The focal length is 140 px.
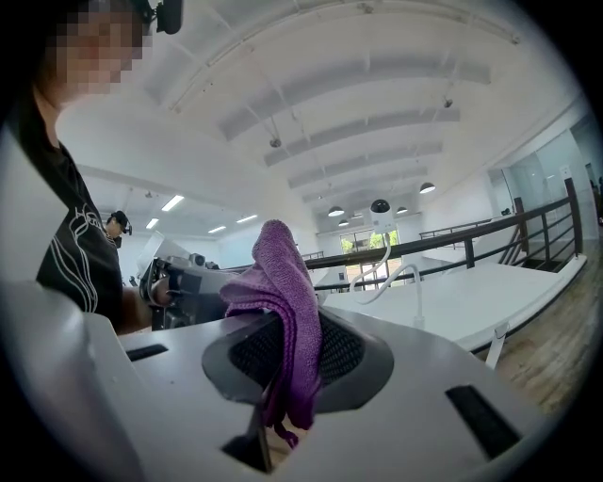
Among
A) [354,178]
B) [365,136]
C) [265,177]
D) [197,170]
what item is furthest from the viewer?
[354,178]

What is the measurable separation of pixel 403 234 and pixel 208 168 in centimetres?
774.1

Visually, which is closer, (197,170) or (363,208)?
(197,170)

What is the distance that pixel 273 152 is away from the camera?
3.521 m

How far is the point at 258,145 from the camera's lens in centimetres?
310.5

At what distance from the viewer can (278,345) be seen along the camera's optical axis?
0.086m

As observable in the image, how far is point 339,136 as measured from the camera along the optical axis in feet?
10.319

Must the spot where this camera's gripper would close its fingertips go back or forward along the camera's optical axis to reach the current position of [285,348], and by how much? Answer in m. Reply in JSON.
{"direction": "back", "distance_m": 0.024}

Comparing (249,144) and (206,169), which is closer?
(206,169)

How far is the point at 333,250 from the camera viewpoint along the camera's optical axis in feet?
23.205

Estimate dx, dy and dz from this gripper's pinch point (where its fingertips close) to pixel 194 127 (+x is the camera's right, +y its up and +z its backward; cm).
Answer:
(-199.3, 211.3, -176.3)

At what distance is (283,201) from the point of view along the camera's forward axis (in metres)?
5.019

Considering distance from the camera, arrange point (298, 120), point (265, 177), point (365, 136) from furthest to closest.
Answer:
point (265, 177) → point (365, 136) → point (298, 120)

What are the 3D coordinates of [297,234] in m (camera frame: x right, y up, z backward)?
(-0.208, 0.135, -6.102)

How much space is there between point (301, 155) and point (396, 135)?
2.826 meters

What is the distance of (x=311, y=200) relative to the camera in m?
6.089

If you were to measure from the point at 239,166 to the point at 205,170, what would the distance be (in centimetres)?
98.2

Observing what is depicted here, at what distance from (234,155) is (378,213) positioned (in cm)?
355.2

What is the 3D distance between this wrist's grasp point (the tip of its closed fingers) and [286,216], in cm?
530.4

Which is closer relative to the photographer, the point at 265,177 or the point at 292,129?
the point at 292,129

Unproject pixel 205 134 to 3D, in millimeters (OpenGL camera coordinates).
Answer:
(-1902, 2058, -2128)

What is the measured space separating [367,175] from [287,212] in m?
3.354

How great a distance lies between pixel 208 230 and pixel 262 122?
4152 mm

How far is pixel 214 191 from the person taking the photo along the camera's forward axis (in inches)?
100.11

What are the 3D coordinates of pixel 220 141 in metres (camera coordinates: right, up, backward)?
(-1.747, 2.079, -2.485)

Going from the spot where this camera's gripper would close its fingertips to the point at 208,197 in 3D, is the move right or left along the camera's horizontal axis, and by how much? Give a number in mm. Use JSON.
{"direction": "left", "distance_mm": 1807}

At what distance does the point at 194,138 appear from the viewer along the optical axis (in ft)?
6.357
